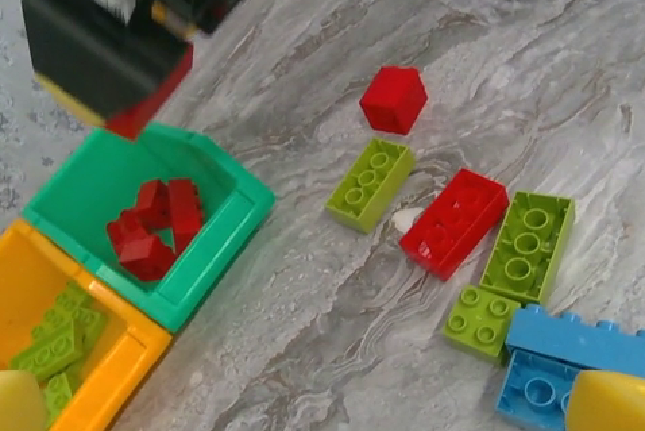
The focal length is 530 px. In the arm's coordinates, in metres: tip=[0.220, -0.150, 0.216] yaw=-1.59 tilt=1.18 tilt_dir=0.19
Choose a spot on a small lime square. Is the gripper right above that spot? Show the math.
Small lime square: pixel (481, 323)
Spot straight below the gripper: below the image
Offset right in the image ≈ 0.011 m
Offset up in the image ≈ 0.094 m
Image right, in the arm's axes = (cos(yaw), sin(yaw)) = (cos(-1.59), sin(-1.59)) = (-0.019, -1.000)
Image up, in the arm's axes = (-sin(yaw), cos(yaw)) = (1.000, -0.019)
Move = offset right × image right + offset up × image up = 0.011 × (-0.019, -1.000) + 0.094 × (1.000, -0.019) = (0.094, -0.013) m
Target = tip + move = (0.220, -0.150) + (0.094, -0.013) = (0.314, -0.163) m
Length of the move = √(0.094² + (-0.013)²) = 0.095 m
Lined up (within 0.02 m)? 0.095 ≥ 0.02, so no
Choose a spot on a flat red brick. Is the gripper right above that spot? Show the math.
Flat red brick: pixel (454, 222)
Spot straight below the gripper: below the image
Offset right in the image ≈ 0.009 m
Offset up in the image ≈ 0.159 m
Image right, in the arm's axes = (cos(yaw), sin(yaw)) = (cos(-1.59), sin(-1.59)) = (-0.019, -1.000)
Image up, in the arm's axes = (-sin(yaw), cos(yaw)) = (1.000, -0.019)
Move = offset right × image right + offset up × image up = 0.009 × (-0.019, -1.000) + 0.159 × (1.000, -0.019) = (0.159, -0.012) m
Target = tip + move = (0.220, -0.150) + (0.159, -0.012) = (0.379, -0.162) m
Length of the move = √(0.159² + (-0.012)²) = 0.159 m
Lined up (within 0.02 m)? 0.159 ≥ 0.02, so no
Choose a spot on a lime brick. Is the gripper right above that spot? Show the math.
Lime brick: pixel (370, 185)
Spot straight below the gripper: below the image
Offset right in the image ≈ -0.039 m
Offset up in the image ≈ 0.204 m
Image right, in the arm's axes = (cos(yaw), sin(yaw)) = (cos(-1.59), sin(-1.59)) = (-0.019, -1.000)
Image up, in the arm's axes = (-sin(yaw), cos(yaw)) = (1.000, -0.019)
Move = offset right × image right + offset up × image up = -0.039 × (-0.019, -1.000) + 0.204 × (1.000, -0.019) = (0.205, 0.035) m
Target = tip + move = (0.220, -0.150) + (0.205, 0.035) = (0.425, -0.115) m
Length of the move = √(0.205² + 0.035²) = 0.208 m
Lined up (within 0.02 m)? 0.208 ≥ 0.02, so no
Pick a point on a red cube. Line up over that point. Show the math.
Red cube: pixel (393, 96)
Spot straight below the gripper: below the image
Offset right in the image ≈ -0.011 m
Offset up in the image ≈ 0.270 m
Image right, in the arm's axes = (cos(yaw), sin(yaw)) = (cos(-1.59), sin(-1.59)) = (-0.019, -1.000)
Image up, in the arm's axes = (-sin(yaw), cos(yaw)) = (1.000, -0.019)
Move = offset right × image right + offset up × image up = -0.011 × (-0.019, -1.000) + 0.270 × (1.000, -0.019) = (0.270, 0.006) m
Target = tip + move = (0.220, -0.150) + (0.270, 0.006) = (0.490, -0.144) m
Length of the move = √(0.270² + 0.006²) = 0.270 m
Already lined up (within 0.02 m)? 0.270 ≥ 0.02, so no
